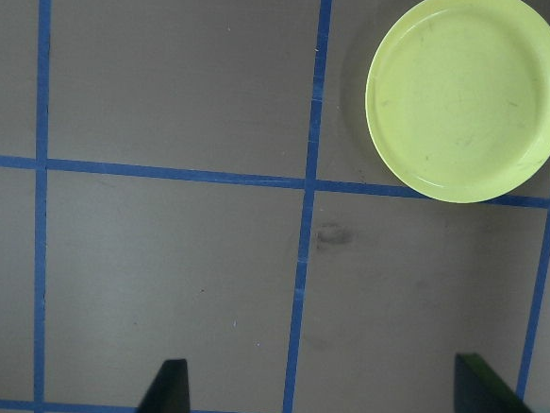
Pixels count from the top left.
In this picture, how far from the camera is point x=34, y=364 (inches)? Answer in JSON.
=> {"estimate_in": 16.8}
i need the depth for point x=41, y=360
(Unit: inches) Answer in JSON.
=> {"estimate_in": 16.8}
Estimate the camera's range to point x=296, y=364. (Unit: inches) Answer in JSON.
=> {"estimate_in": 17.0}
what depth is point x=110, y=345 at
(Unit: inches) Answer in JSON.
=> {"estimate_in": 16.8}
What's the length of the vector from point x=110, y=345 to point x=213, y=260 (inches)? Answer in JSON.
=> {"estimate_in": 5.2}
